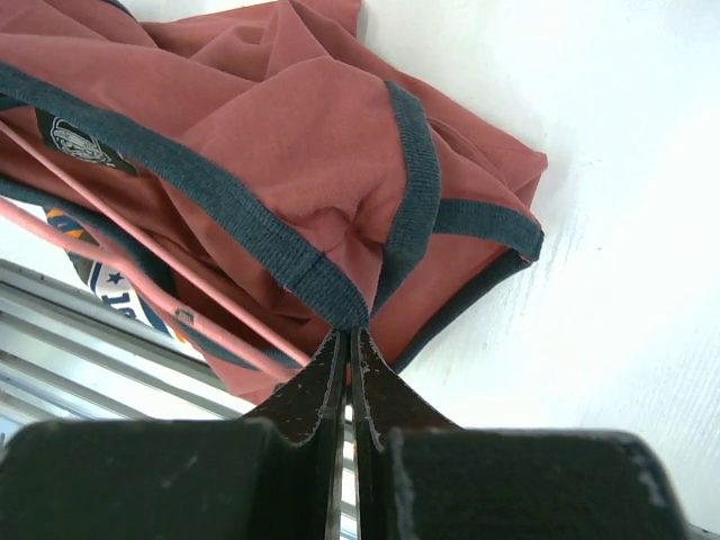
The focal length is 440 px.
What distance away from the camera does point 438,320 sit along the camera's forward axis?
24.3 centimetres

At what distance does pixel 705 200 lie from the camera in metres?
0.23

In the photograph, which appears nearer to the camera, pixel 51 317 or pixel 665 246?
pixel 665 246

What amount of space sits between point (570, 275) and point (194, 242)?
0.20m

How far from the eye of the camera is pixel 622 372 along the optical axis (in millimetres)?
242

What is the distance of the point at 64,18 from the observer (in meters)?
0.21

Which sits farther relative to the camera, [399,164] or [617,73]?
[617,73]

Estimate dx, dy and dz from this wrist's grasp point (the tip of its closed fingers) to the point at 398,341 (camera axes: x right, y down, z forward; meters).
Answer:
(0.026, 0.018, 0.102)

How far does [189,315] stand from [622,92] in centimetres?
24.6

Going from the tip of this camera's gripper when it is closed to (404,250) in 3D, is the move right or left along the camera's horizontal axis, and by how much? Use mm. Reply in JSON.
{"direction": "right", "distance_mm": 20}

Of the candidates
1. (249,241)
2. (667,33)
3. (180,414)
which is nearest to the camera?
(249,241)

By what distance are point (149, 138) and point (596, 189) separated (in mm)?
220

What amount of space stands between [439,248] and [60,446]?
0.668ft

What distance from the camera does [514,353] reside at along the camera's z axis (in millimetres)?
254

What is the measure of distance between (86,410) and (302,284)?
279mm

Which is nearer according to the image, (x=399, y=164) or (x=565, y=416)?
(x=399, y=164)

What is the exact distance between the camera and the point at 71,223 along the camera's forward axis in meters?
0.23

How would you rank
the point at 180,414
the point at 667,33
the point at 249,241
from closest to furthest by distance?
the point at 249,241 < the point at 667,33 < the point at 180,414

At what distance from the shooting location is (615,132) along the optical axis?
0.763ft

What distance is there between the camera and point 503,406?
259mm

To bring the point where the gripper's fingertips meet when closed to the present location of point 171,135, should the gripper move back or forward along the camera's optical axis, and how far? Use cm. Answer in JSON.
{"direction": "forward", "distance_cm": 2.2}

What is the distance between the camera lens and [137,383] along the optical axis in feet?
1.03

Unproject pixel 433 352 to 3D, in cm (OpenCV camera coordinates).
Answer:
(4.4, 4.7, 26.5)

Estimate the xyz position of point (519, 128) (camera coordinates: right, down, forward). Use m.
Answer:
(0.088, -0.080, 0.243)

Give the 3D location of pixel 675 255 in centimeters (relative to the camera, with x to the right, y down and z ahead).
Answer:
(16.7, -1.0, 23.1)

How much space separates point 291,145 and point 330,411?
103 mm

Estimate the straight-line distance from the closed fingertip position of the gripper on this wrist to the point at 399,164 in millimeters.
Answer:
62
